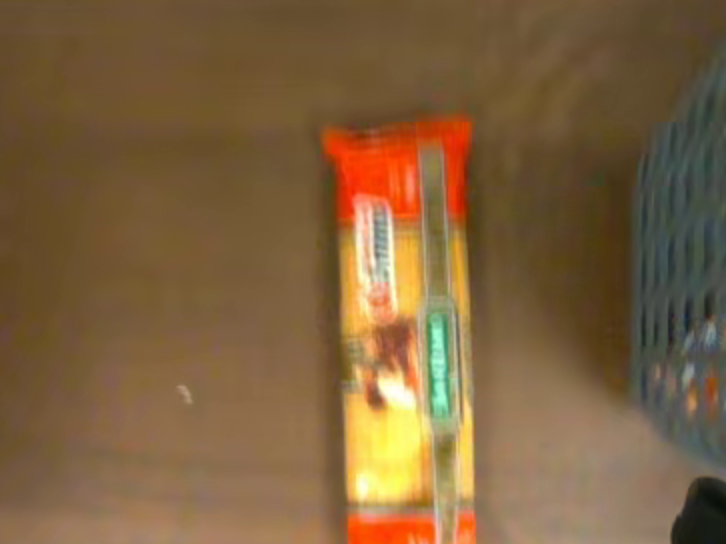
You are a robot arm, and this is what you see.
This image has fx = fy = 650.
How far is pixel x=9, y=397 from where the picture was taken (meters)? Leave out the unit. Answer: 0.441
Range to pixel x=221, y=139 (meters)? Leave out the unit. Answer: 0.469
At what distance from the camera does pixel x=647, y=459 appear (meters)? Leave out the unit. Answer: 0.435
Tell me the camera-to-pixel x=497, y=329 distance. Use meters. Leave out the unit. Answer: 0.448
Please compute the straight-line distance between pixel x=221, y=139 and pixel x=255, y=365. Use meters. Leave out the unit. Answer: 0.164
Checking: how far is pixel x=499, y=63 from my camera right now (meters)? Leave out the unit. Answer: 0.478
